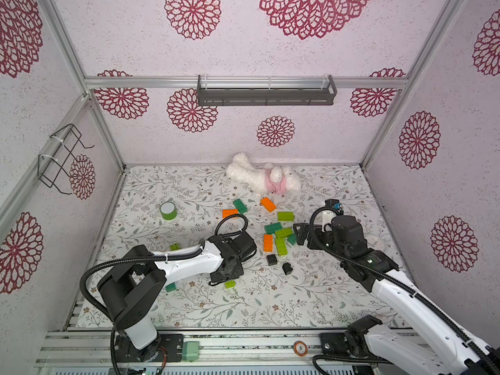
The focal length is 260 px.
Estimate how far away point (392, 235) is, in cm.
105.4
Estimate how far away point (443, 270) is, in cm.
83.1
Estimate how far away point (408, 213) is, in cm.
100.6
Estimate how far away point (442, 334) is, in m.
0.438
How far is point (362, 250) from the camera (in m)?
0.606
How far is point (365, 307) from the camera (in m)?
0.831
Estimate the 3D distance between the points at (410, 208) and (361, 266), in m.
0.599
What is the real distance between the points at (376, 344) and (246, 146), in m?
0.873
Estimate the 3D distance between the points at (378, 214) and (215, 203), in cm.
67.7
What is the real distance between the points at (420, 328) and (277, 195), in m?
0.707
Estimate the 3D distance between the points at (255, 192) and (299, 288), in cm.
42.0
